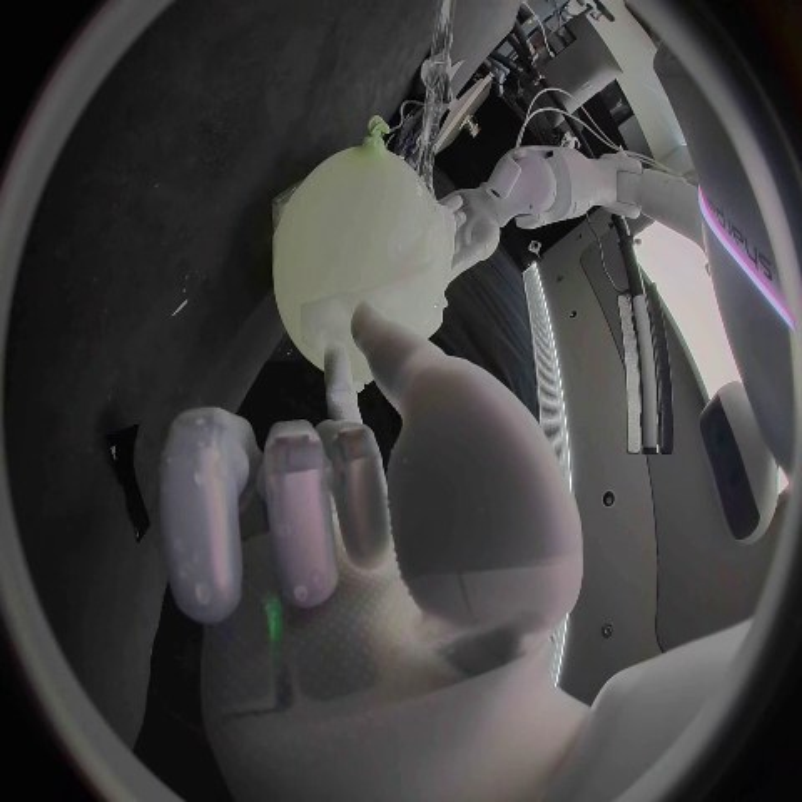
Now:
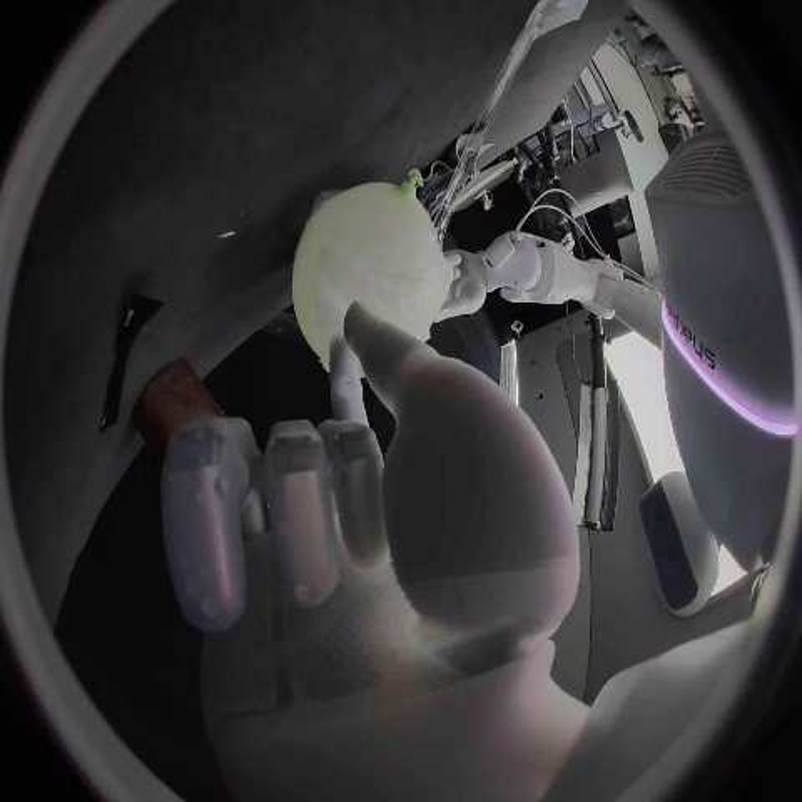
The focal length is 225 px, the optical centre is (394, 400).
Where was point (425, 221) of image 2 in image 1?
[408, 174]
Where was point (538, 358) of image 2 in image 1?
[564, 274]
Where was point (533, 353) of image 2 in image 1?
[558, 269]
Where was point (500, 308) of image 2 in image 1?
[517, 235]
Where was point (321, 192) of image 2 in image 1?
[275, 199]
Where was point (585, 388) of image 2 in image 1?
[622, 298]
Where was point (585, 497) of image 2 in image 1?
[640, 419]
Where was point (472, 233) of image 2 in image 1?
[466, 164]
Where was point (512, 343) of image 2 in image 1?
[533, 265]
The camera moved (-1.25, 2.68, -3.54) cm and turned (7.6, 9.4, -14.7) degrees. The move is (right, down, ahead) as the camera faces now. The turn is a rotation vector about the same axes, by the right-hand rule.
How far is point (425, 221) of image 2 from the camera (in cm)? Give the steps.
Same point in image 1: (408, 174)
Lens distortion: too large to triangulate
Depth: about 17.8 cm
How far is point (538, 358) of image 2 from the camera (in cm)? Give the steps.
Same point in image 1: (564, 274)
Lens distortion: too large to triangulate
Depth: about 204.8 cm
